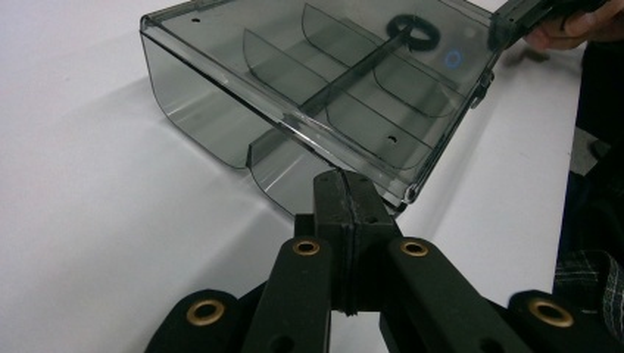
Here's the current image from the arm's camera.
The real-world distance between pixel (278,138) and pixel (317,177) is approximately 0.026m.
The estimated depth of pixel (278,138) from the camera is 0.115m.
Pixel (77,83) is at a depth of 0.163m.
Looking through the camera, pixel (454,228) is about 0.164m away.
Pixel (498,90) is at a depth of 0.259m.
